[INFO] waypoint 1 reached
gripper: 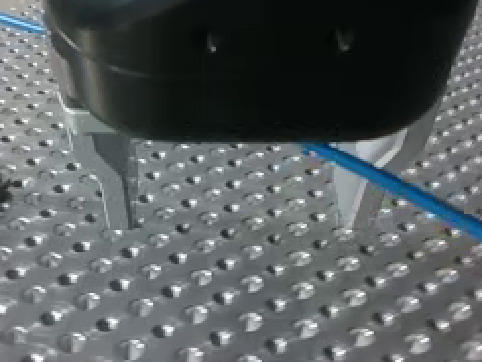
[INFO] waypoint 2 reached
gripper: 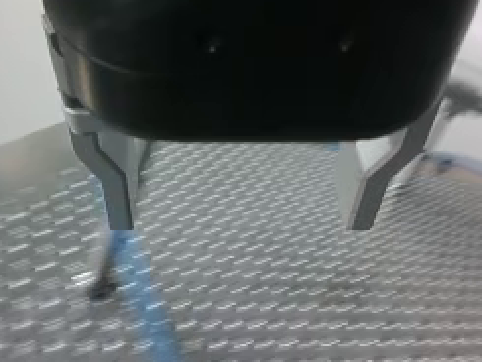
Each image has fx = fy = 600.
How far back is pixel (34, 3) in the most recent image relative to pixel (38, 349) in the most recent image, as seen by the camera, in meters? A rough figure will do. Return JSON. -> {"answer_m": 1.12}
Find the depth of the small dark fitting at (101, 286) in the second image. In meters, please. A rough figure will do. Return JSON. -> {"answer_m": 0.31}
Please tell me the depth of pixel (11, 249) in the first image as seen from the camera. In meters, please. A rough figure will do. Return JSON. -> {"answer_m": 0.23}
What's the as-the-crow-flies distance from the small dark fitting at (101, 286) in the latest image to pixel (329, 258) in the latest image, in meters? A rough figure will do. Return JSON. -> {"answer_m": 0.18}
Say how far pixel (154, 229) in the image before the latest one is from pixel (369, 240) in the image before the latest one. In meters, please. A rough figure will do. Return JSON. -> {"answer_m": 0.09}
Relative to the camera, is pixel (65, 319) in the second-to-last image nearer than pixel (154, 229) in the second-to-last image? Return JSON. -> {"answer": true}
